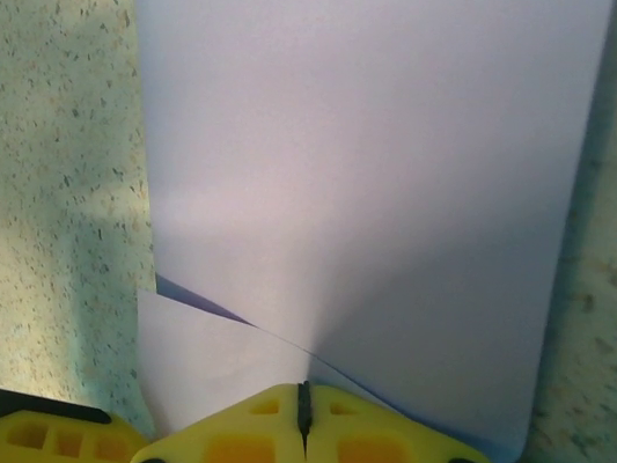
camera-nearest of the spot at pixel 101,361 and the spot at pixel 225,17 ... The spot at pixel 225,17.
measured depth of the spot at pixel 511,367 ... 7 cm.
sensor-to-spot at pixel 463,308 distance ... 7 cm.
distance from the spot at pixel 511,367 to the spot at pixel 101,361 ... 15 cm.
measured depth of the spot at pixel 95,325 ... 16 cm.
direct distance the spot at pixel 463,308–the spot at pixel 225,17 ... 8 cm.
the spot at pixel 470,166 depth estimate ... 7 cm.
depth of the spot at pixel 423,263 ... 7 cm.
